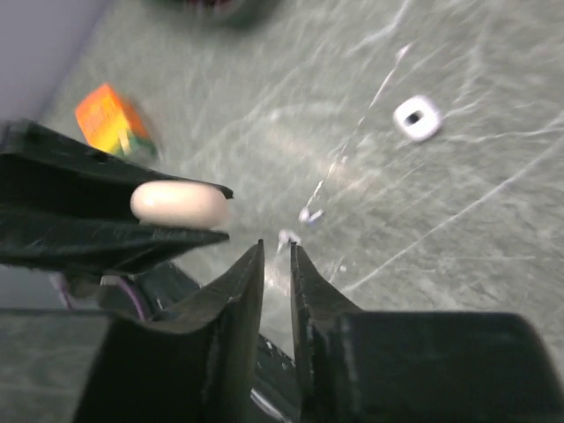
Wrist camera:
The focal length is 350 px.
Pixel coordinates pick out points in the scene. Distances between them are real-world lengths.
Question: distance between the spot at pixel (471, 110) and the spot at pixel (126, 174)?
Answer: 40.1 centimeters.

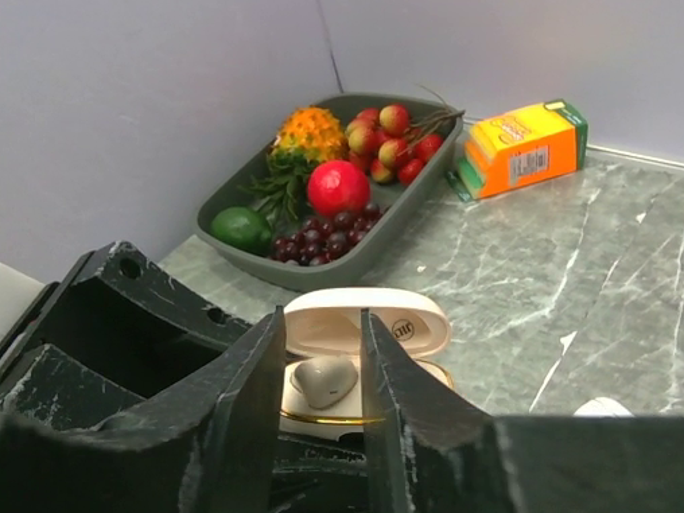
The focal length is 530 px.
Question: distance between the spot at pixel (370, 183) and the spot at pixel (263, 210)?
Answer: 15.4 centimeters.

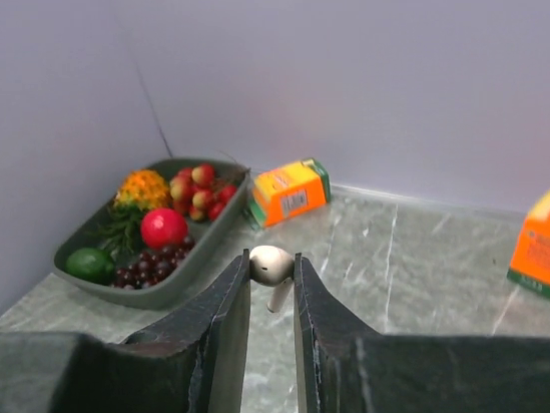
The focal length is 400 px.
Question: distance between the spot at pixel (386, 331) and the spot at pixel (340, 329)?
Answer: 48.8 centimeters.

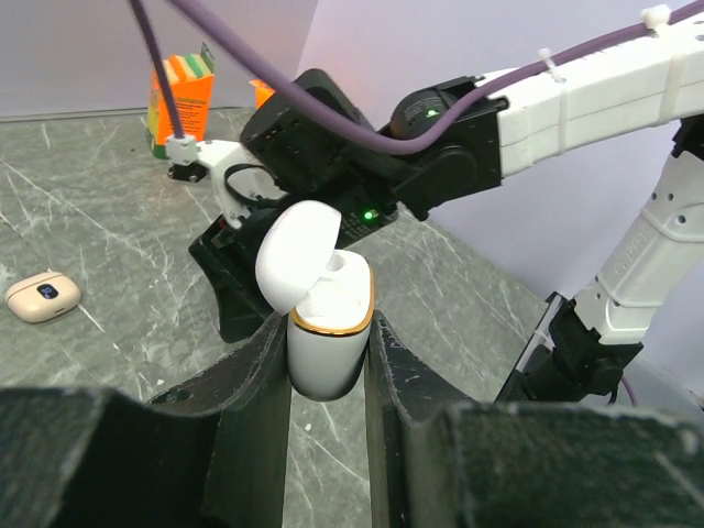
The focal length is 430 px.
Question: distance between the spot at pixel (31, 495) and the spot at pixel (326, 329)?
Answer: 7.8 centimeters.

